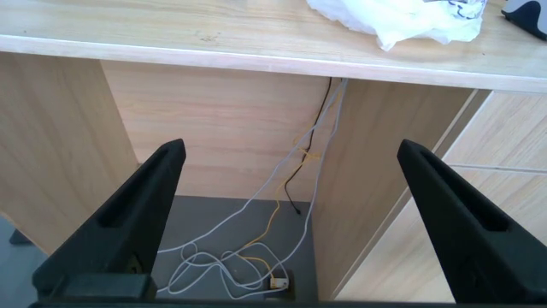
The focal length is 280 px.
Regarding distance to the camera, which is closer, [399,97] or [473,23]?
[473,23]

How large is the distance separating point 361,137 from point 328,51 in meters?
0.467

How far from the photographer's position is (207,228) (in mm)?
1244

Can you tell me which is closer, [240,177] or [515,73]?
[515,73]

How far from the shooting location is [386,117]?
62.1cm

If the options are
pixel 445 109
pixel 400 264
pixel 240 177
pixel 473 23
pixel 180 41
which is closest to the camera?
pixel 180 41

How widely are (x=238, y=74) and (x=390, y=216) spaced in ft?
1.985

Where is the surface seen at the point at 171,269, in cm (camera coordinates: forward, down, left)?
(113.0, 42.7, 39.9)

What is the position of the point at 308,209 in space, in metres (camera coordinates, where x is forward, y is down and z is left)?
(1.321, 0.229, -0.156)

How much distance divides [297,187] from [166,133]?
58.1 centimetres

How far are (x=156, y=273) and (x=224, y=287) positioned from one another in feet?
0.874

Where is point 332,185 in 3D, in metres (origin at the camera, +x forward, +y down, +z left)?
(1.005, 0.092, -0.198)

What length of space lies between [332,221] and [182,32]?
78.7cm

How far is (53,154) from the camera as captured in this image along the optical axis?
704 mm

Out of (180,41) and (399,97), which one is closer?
(180,41)

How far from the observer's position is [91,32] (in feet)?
1.025

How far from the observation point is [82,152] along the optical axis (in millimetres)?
817

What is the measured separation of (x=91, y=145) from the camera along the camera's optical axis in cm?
86.9

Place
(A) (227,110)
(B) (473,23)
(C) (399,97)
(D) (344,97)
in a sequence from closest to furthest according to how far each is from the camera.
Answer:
1. (B) (473,23)
2. (C) (399,97)
3. (D) (344,97)
4. (A) (227,110)

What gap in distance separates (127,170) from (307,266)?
0.788 metres

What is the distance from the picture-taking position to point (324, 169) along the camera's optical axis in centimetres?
111.6

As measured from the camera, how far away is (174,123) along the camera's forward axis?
3.421ft

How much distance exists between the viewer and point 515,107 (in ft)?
1.142
